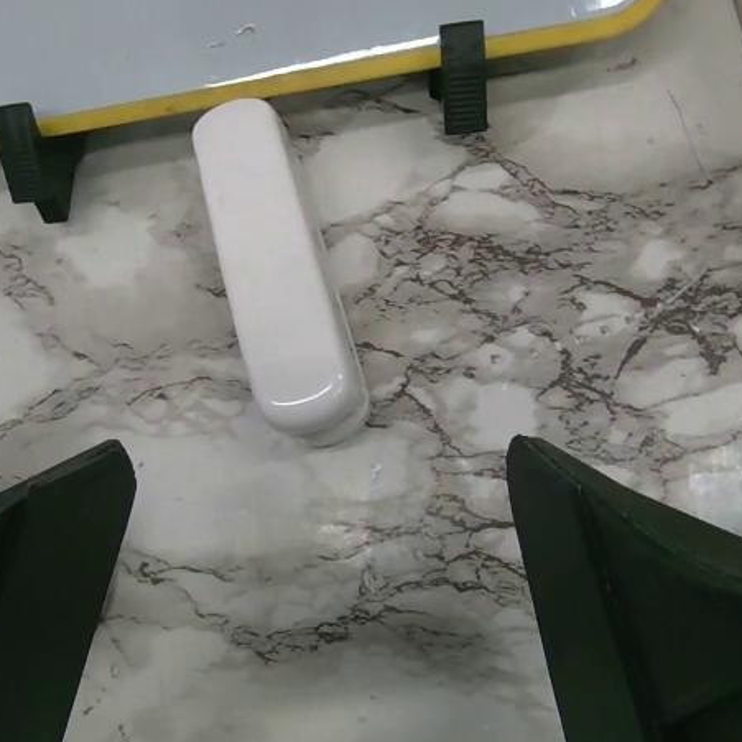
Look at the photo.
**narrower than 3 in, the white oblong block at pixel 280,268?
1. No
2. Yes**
2

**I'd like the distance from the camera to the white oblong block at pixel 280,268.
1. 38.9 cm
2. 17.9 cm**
2

